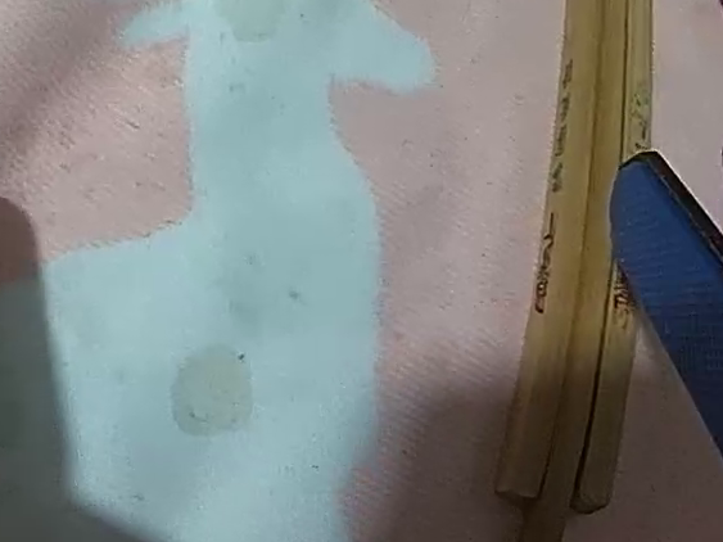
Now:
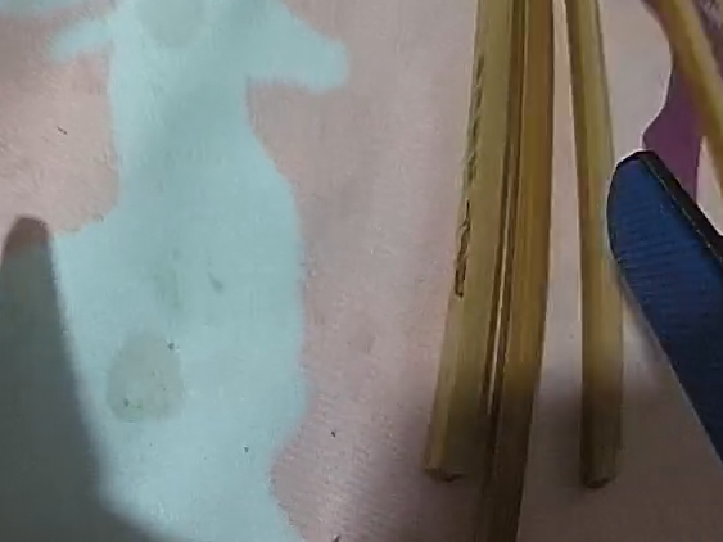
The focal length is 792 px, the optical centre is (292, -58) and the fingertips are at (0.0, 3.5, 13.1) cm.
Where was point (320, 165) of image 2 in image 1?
[402, 170]
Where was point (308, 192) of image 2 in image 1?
[390, 199]
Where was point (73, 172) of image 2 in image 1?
[145, 169]
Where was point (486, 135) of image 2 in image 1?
[571, 144]
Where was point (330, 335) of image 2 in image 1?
[406, 351]
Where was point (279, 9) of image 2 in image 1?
[364, 3]
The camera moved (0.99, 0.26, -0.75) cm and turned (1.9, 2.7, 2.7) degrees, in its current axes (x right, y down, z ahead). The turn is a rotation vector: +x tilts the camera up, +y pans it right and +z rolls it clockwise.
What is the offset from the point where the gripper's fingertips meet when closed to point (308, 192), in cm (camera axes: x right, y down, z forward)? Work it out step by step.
Same point in image 1: (390, 199)
Lens distortion: small
Without the rotation = (390, 199) rotated by (-1.9, -2.7, -2.7) degrees = (366, 223)
Parallax in x = 366 − 308 = 58 px
Pixels from centre = 366 − 292 = 74 px
Depth = (focal length × move right − pixels from centre × move ahead) / parallax = (792 × 0.99 − 74 × (-0.75)) / 58 = (784.08 − (-55.5)) / 58 = 839.58 / 58 = 14.5 cm
Right of the camera = (x − centre x) × depth / focal length = (308 − 292) × 14.5 / 792 = 0.3 cm
Down from the camera = (y − centre y) × depth / focal length = (192 − (-58)) × 14.5 / 792 = 4.6 cm
From the fingertips = (right, down, depth) − fingertips = (0.3, 4.6, 14.5) − (0.0, 3.5, 13.1) = (0.3, 1.1, 1.4) cm
Between the fingers? maybe
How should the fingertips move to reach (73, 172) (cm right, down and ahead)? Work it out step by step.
Same point in image 1: (145, 169)
Lens distortion: too large to triangulate
Estimated depth ≈ 13.0 cm
Right of the camera ≈ -3.8 cm
Down from the camera ≈ 4.0 cm
From the fingertips = (right, down, depth) − fingertips = (-3.8, 4.0, 13.0) − (0.0, 3.5, 13.1) = (-3.8, 0.5, -0.1) cm
Between the fingers? maybe
